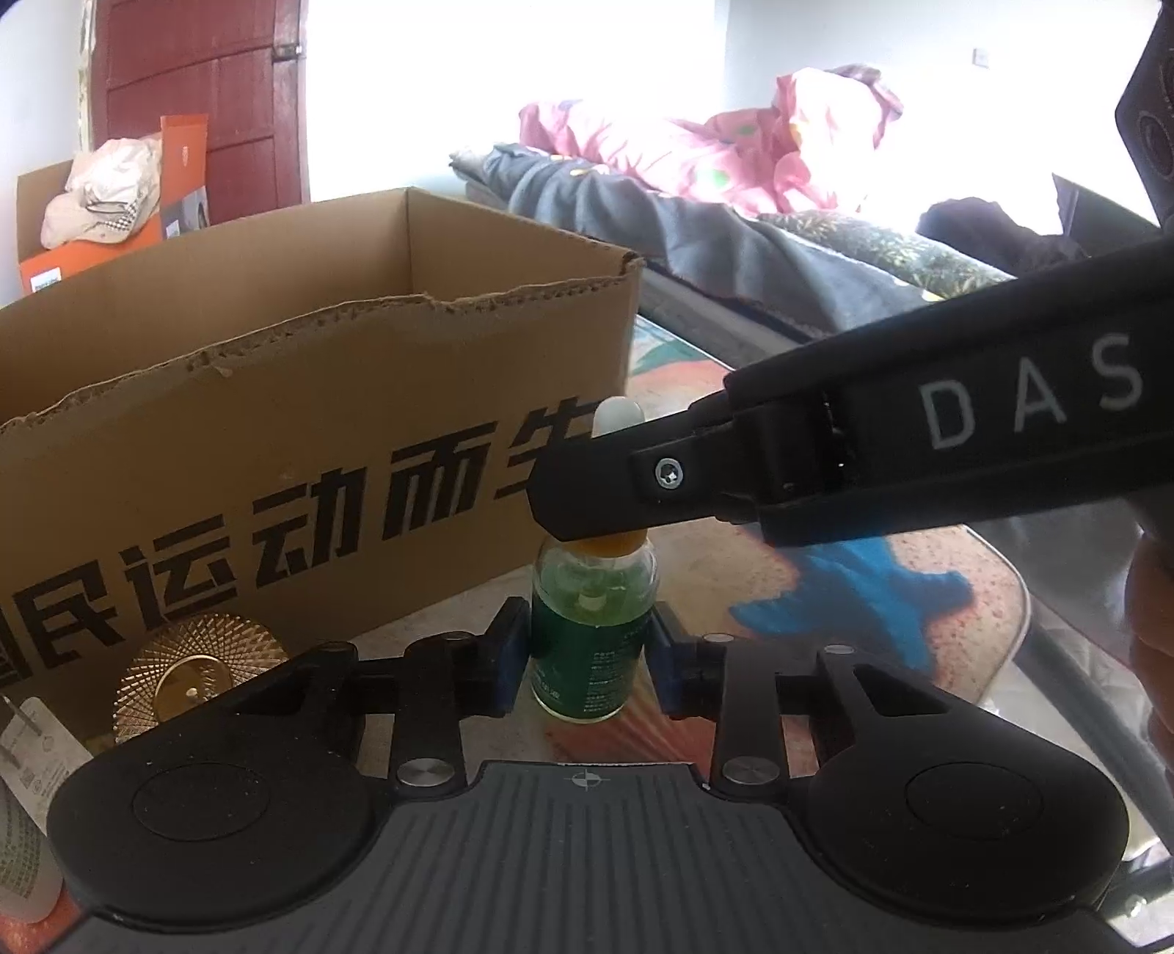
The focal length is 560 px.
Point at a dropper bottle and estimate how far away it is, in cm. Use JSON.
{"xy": [593, 588], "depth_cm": 11.3}
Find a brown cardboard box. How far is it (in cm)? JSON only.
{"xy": [320, 475], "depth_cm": 13.1}
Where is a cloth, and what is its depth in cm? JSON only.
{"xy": [797, 153], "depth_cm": 59.6}
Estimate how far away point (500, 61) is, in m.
1.568
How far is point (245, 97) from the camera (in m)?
1.216
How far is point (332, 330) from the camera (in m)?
0.113
